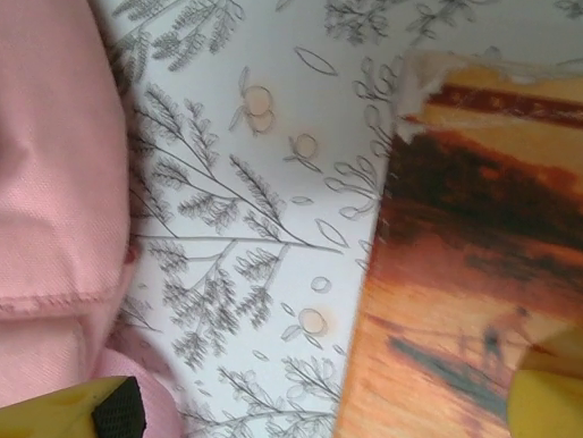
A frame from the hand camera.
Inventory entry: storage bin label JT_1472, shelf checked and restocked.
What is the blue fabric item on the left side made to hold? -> The fabric item is pink, not blue; its use isn't clear.
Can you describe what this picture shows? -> A pink fabric item and a worn book or picture with an orange-brown scene lie on a white surface printed with leafy branches, with yellow gripper tips at the bottom corners.
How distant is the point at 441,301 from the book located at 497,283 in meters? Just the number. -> 0.013
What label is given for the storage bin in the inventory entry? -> The storage bin's label is JT_1472.
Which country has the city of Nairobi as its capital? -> Kenya
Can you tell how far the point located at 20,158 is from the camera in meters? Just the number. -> 0.137
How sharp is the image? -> Somewhat soft and grainy.
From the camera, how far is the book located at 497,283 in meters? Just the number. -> 0.087
